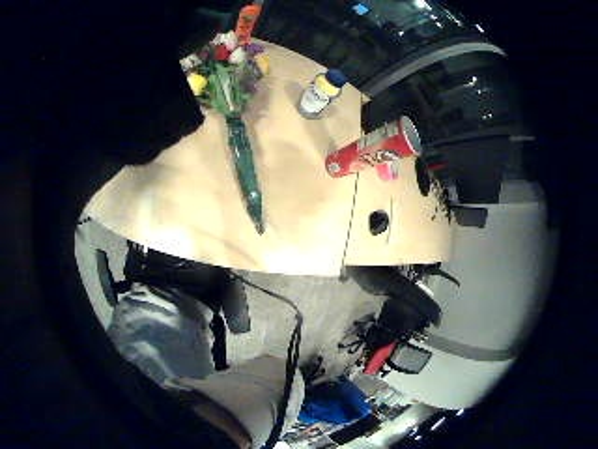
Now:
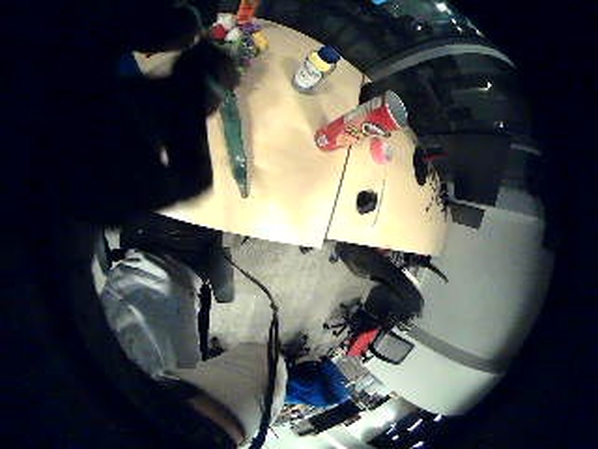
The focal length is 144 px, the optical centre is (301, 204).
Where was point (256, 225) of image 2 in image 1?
[273, 260]
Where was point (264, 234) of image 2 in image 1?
[281, 269]
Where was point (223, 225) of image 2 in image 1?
[240, 264]
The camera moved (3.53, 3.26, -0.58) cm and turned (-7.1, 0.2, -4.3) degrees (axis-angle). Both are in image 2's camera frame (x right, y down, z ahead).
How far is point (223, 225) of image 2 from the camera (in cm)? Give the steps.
In image 1: (240, 264)
Lens distortion: too large to triangulate
Depth: about 28.9 cm
